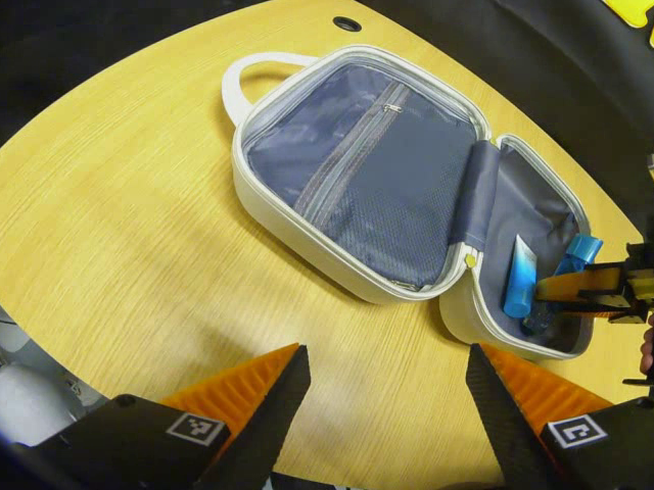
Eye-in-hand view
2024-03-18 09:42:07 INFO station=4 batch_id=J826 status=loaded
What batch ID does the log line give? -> The batch ID in the log line is J826.
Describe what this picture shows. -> An open case with a grey lining sits on a table while a second gripper reaches into it among some blue items, with the camera's own gripper fingers in the foreground.
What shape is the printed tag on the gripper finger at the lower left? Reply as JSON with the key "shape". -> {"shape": "square"}
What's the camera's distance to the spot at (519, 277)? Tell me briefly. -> Close to 315 millimetres.
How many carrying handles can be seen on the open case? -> Just one
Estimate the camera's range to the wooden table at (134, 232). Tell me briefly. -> Depth: 221 millimetres.
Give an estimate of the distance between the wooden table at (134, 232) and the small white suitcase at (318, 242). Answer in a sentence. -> They're about 144 millimetres apart.
